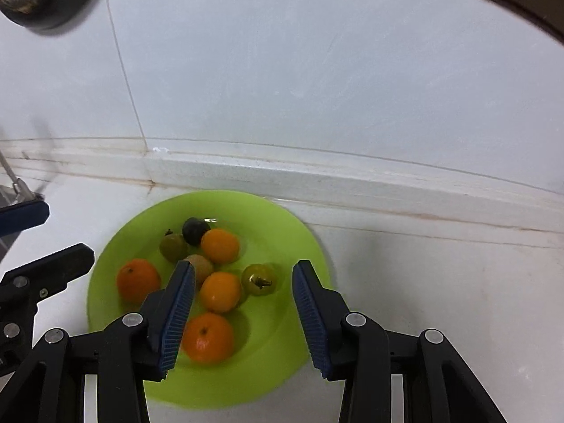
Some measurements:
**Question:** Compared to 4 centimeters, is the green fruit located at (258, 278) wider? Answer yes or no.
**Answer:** No.

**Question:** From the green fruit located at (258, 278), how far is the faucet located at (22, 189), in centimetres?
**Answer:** 38.2 centimeters.

